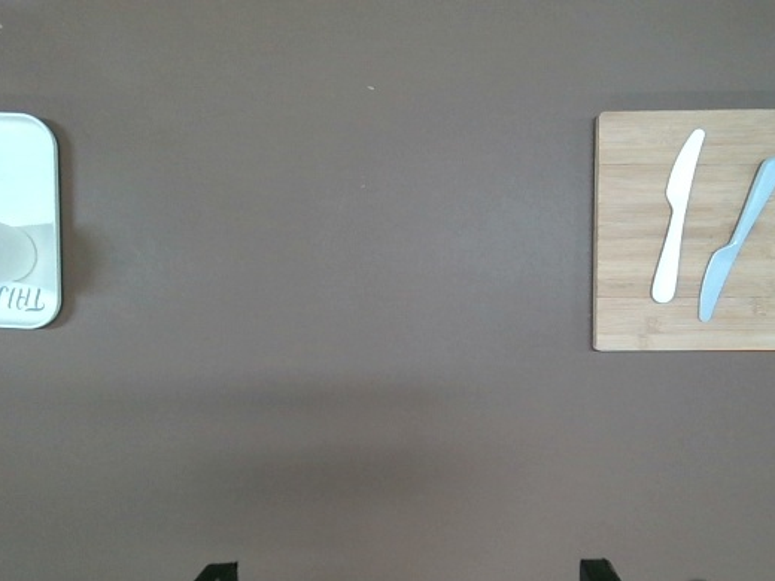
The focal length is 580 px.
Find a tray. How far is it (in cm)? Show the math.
Position in the image: (14, 148)
Endpoints: (14, 113), (14, 328)
Span in pixels = 328 - 113 = 215 px
Actual span ≈ 22.1 cm
Depth = focal length × actual span / span in pixels = 580 × 22.1 / 215 = 59.6 cm
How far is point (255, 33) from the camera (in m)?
0.58
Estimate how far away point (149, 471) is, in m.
0.63
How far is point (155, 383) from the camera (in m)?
0.62
